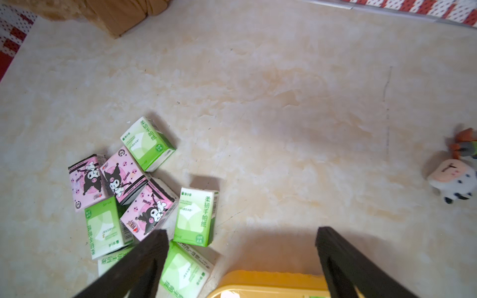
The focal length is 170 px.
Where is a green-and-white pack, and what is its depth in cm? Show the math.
Pixel: (146, 142)
Edges: (131, 125), (162, 162)
Span in the image = sqrt((162 - 131)^2 + (162 - 125)^2) = 48 px
Real span ≈ 8.0 cm
Depth = focal length * real span / span in the image = 170 * 8.0 / 48 = 28.3 cm
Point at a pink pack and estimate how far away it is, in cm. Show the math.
Pixel: (90, 191)
Edges: (86, 158), (93, 204)
Span in the image = sqrt((93 - 86)^2 + (204 - 158)^2) = 47 px
Real span ≈ 7.3 cm
Depth = focal length * real span / span in the image = 170 * 7.3 / 47 = 26.4 cm
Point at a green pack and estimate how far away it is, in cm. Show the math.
Pixel: (110, 236)
Edges: (100, 202), (113, 251)
Span in the image = sqrt((113 - 100)^2 + (251 - 202)^2) = 51 px
Real span ≈ 7.3 cm
Depth = focal length * real span / span in the image = 170 * 7.3 / 51 = 24.3 cm
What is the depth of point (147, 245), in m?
0.084
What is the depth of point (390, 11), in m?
0.338
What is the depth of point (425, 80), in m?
0.296
